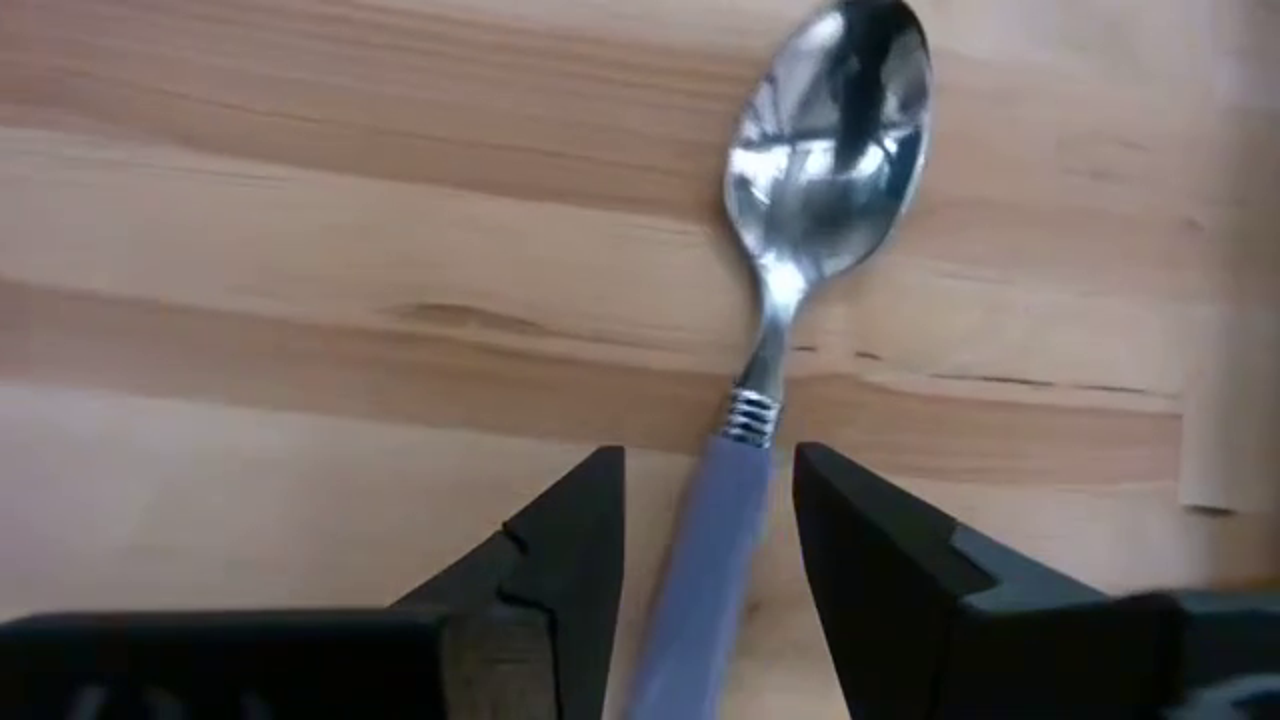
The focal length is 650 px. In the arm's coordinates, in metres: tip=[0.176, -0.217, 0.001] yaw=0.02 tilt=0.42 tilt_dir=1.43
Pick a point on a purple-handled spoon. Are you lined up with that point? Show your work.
Purple-handled spoon: pixel (771, 361)
Going straight down, the gripper lands at: (703, 462)
Offset right in the picture: about 0.013 m
Offset up in the picture: about 0.019 m
Picture right, in the arm's axes = (cos(yaw), sin(yaw)) = (cos(0.02), sin(0.02)) = (1.000, 0.020)
Picture up, in the arm's axes = (-sin(yaw), cos(yaw)) = (-0.020, 1.000)
Move = offset right * picture right + offset up * picture up = 0.013 * (1.000, 0.020) + 0.019 * (-0.020, 1.000) = (0.013, 0.019) m
Target = tip + move = (0.176, -0.217) + (0.013, 0.019) = (0.189, -0.198) m
Distance to move = sqrt(0.013^2 + 0.019^2) = 0.023 m
Lined up (within 0.02 m)? 0.023 >= 0.02, so no
